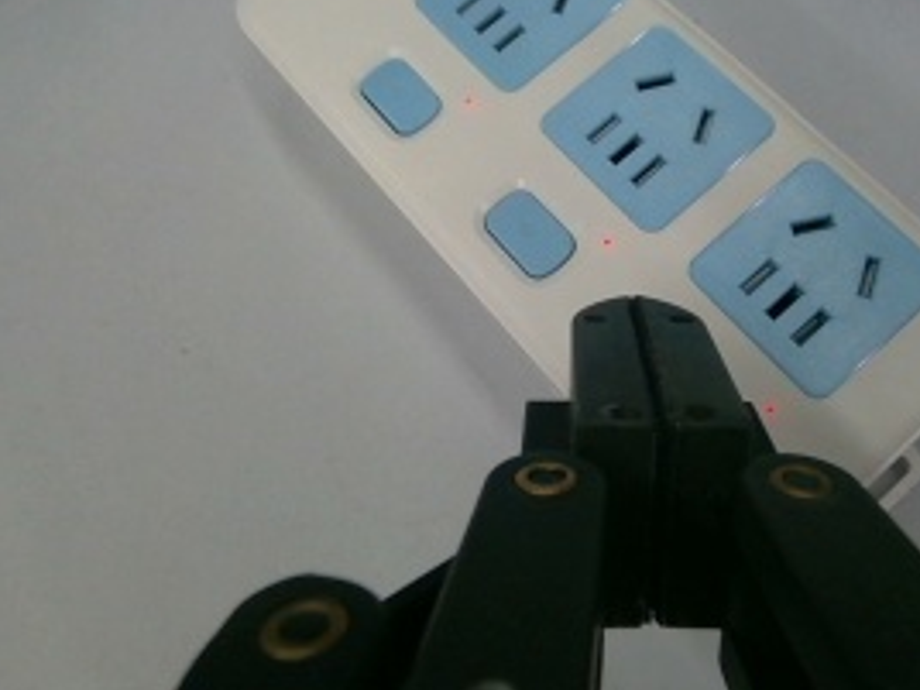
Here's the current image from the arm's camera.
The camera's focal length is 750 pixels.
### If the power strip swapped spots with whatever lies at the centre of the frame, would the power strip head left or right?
left

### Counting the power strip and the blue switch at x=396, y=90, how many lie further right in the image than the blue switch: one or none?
one

